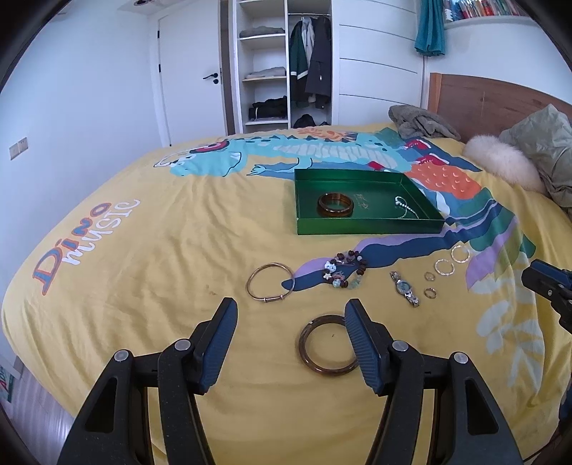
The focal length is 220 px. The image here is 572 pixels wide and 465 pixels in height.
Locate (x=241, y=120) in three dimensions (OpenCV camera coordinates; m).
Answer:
(-0.378, -0.944, 1.476)

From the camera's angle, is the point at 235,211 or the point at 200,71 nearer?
the point at 235,211

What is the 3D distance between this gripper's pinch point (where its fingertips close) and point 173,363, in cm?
8.1

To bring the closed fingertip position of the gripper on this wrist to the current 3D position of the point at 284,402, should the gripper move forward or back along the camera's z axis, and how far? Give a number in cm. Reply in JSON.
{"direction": "forward", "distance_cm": 5.1}

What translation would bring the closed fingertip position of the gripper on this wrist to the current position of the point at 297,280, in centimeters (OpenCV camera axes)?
(1.0, 1.8, 18.1)

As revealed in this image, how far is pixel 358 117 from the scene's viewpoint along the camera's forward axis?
142.6 centimetres

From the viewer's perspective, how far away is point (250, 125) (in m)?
1.634

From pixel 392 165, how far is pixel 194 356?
757 millimetres

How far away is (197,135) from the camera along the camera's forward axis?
1.967m

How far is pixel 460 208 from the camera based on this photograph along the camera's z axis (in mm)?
422

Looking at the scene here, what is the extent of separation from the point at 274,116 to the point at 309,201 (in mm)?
1495

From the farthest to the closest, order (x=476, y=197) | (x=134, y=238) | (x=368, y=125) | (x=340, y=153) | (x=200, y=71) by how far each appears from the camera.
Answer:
(x=200, y=71), (x=368, y=125), (x=340, y=153), (x=476, y=197), (x=134, y=238)

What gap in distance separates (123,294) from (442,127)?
120.4 centimetres

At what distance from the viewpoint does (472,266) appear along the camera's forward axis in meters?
0.292

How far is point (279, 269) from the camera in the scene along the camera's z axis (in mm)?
330

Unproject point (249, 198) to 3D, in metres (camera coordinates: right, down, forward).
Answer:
(-0.093, -0.101, 0.486)

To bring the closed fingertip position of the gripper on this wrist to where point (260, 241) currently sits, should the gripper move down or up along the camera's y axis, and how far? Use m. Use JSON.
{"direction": "up", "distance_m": 0.038}

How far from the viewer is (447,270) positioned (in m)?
0.303

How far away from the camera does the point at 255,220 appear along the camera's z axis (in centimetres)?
42.0

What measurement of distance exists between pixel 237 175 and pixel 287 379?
0.531 meters

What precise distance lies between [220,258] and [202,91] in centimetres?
209.6

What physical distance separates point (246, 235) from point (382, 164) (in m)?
0.518

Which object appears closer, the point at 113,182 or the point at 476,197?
the point at 476,197

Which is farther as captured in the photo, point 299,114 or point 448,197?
point 299,114

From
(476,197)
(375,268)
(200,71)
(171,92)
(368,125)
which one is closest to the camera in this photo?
(375,268)

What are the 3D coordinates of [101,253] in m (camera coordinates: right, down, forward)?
(-0.406, 0.020, 0.344)

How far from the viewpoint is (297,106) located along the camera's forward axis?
5.184 feet
